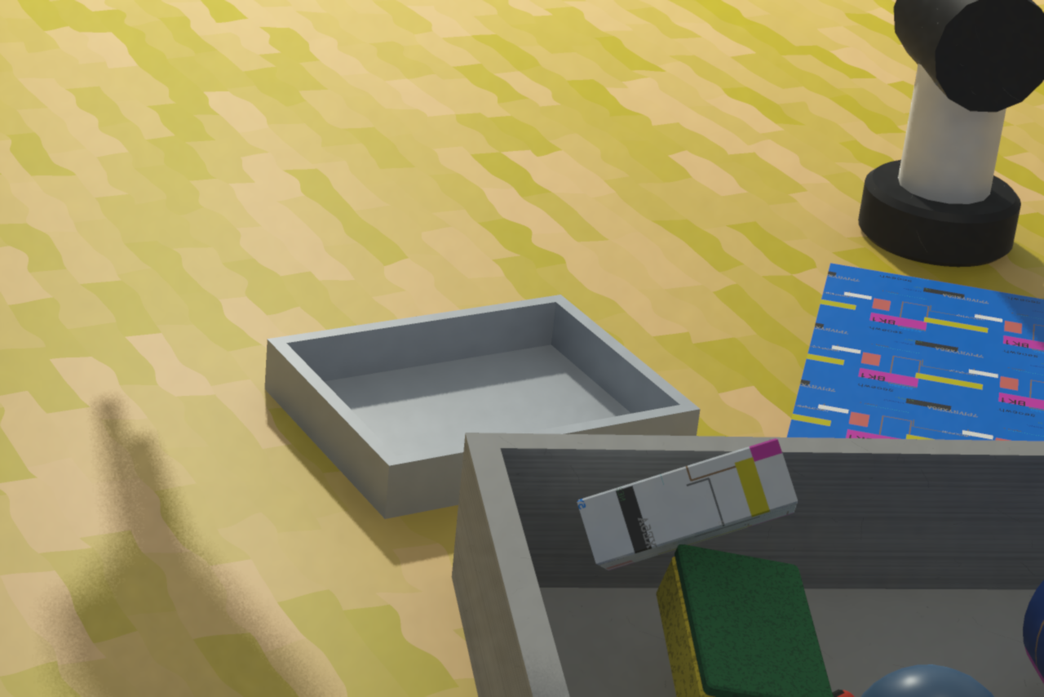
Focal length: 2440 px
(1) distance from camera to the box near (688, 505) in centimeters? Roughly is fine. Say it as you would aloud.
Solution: ninety-nine centimetres
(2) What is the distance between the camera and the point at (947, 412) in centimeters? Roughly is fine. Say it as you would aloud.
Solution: one hundred twenty-seven centimetres
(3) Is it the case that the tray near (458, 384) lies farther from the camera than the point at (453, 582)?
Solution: yes
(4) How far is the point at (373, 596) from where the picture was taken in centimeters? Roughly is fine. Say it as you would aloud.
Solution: one hundred ten centimetres
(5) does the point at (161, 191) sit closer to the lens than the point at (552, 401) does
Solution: no
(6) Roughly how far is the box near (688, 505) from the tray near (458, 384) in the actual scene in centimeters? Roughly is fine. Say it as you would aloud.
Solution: thirty-two centimetres
